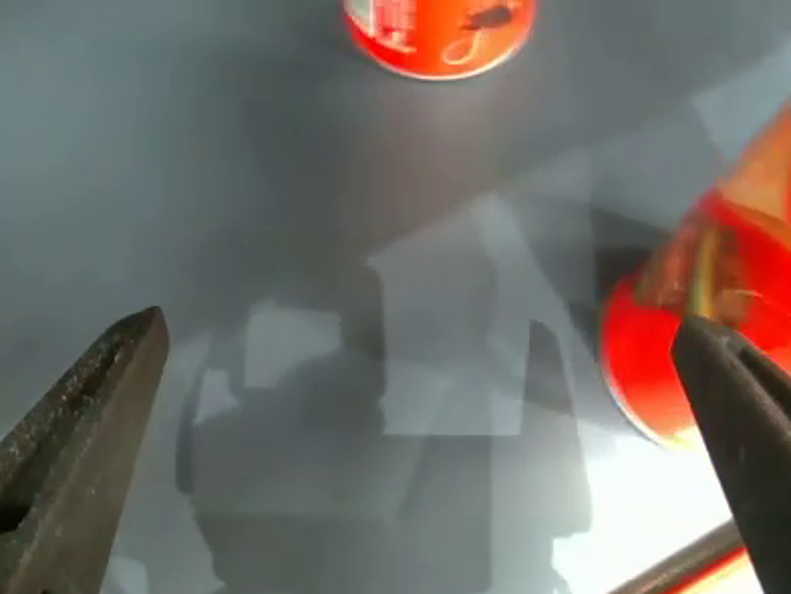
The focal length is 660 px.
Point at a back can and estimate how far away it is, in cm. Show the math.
Pixel: (439, 33)
Edge pixels: (355, 40), (524, 40)
Size in the image = 524 - 355 = 169 px
True size ~ 5.6 cm
Depth = focal length * true size / size in the image = 660 * 5.6 / 169 = 21.9 cm
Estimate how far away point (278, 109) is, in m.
0.22
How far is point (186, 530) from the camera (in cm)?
18.4
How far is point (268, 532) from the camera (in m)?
0.18
